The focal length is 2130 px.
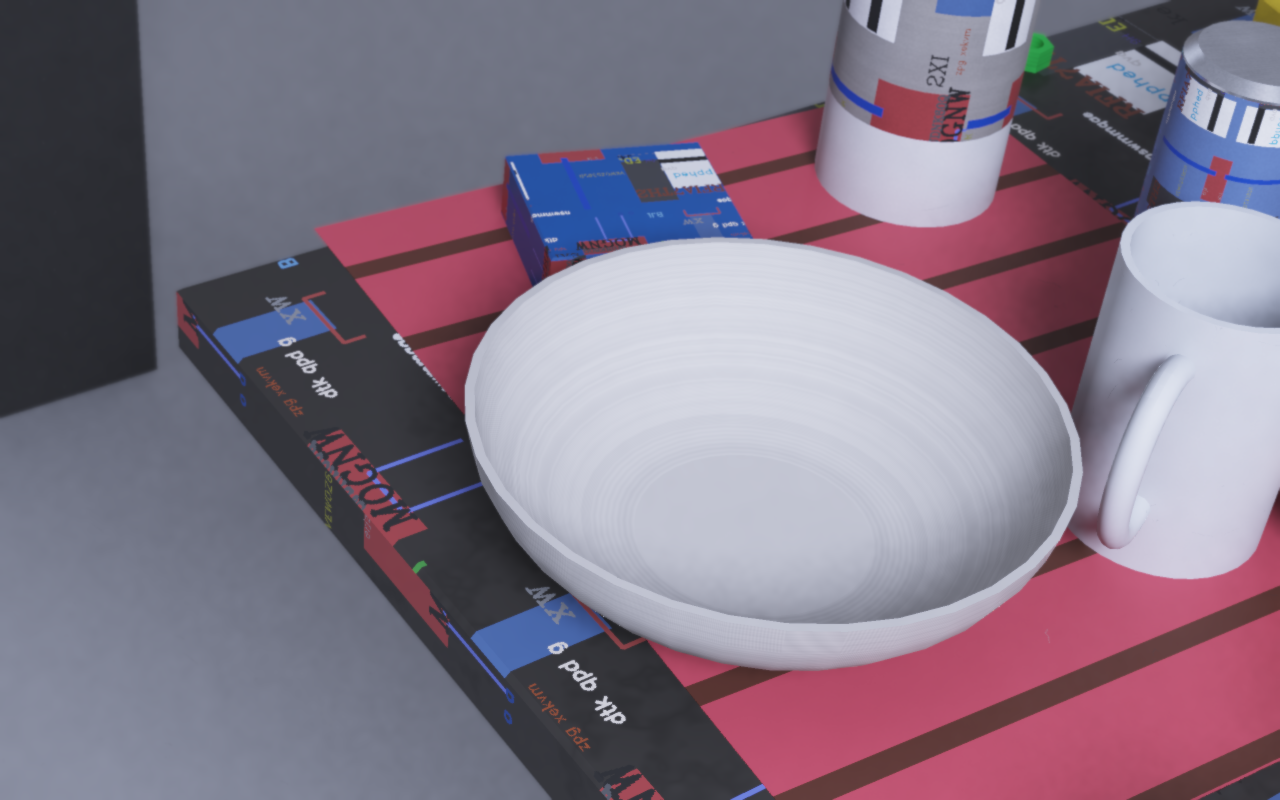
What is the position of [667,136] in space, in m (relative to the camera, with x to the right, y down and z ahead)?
(0.033, -0.320, 2.581)

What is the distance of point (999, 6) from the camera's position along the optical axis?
0.800 metres

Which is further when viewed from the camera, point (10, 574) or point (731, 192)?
point (10, 574)

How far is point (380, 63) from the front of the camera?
8.696ft

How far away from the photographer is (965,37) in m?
0.804

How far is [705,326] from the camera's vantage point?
0.743 meters

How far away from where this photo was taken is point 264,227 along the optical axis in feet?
7.697

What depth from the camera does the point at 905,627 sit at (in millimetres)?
597

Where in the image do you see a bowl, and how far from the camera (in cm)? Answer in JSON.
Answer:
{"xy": [770, 450], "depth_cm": 72.9}

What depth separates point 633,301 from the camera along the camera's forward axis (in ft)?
2.407

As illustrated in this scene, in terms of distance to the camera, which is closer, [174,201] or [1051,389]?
[1051,389]

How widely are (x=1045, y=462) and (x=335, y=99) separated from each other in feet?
6.539

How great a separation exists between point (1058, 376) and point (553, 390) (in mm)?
199

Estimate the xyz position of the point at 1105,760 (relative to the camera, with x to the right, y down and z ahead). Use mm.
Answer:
(139, 108, 637)

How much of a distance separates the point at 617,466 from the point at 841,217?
195 millimetres

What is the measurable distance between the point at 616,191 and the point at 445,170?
5.551ft

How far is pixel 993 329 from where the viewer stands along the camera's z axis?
2.336 feet

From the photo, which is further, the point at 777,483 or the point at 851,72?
the point at 851,72
